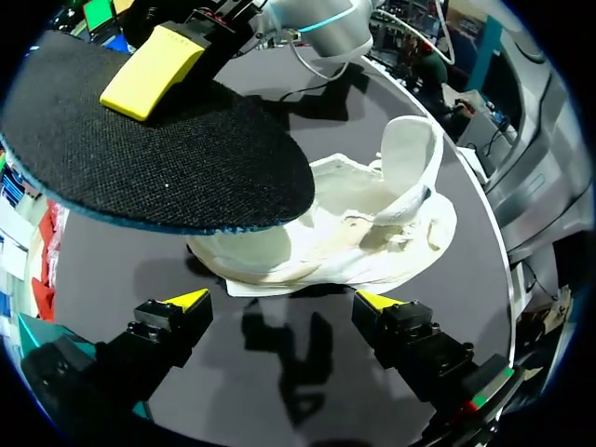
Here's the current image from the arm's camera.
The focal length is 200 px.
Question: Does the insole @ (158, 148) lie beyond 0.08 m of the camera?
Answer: no

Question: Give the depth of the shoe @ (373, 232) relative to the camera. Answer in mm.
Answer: 122 mm

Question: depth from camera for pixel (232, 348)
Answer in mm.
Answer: 174 mm

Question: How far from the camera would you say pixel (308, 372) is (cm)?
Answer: 16.2 cm

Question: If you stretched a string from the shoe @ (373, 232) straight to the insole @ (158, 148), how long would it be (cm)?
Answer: 12.4 cm

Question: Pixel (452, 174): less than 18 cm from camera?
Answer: no

